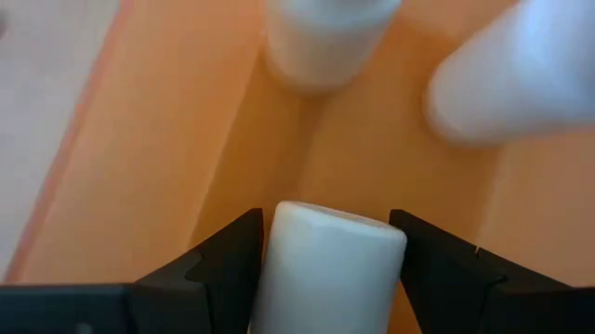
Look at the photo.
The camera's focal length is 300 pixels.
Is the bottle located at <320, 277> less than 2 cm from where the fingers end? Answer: no
